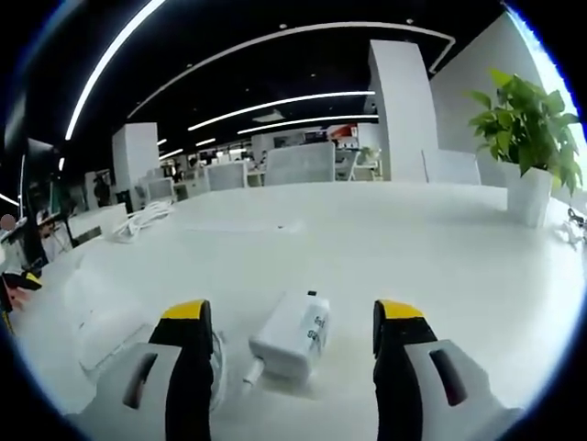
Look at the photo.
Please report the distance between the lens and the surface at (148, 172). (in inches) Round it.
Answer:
about 127in
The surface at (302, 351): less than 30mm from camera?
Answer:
no
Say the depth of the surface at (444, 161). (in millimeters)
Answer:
about 790mm
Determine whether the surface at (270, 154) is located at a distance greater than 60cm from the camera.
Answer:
yes
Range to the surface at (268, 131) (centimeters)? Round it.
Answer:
about 478cm
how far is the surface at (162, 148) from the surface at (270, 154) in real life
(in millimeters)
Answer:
about 5552mm
